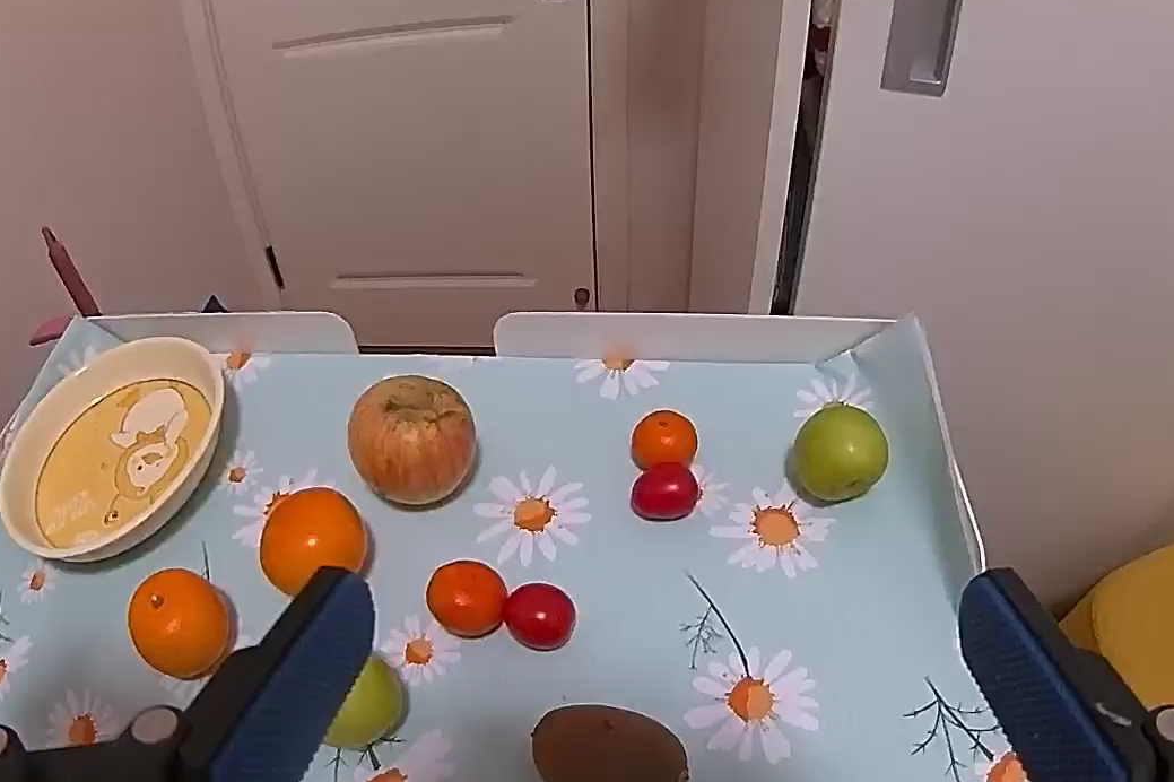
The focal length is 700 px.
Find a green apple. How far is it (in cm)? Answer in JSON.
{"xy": [840, 446], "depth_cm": 35.7}
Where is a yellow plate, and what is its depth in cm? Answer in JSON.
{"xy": [118, 446], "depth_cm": 37.9}
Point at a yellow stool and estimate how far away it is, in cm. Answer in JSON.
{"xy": [1166, 620], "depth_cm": 64.2}
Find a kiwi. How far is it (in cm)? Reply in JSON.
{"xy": [614, 763], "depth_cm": 24.1}
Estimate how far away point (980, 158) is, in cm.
43.8
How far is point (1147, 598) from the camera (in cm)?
66.9
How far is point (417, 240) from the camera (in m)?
1.385
